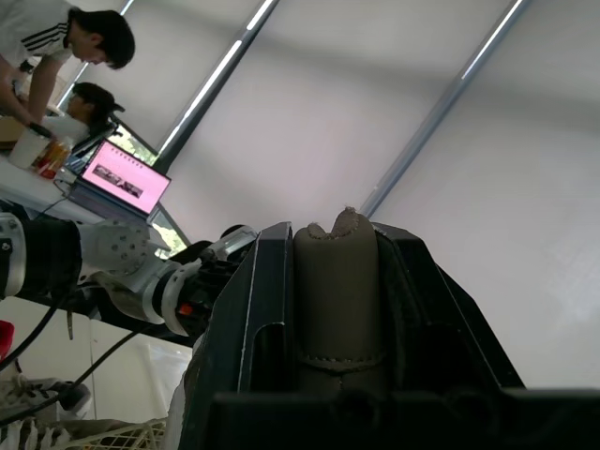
- farther object (the spot at pixel column 129, row 229 | the laptop at column 122, row 183): The laptop at column 122, row 183
- camera depth of the spot at pixel column 347, row 235: 81 mm
- the spot at pixel column 132, row 253 distance from lens: 347 mm
- the spot at pixel column 43, row 223 distance from the laptop at column 122, row 183: 1332 mm
- the spot at pixel column 102, row 254 distance from lens: 327 mm
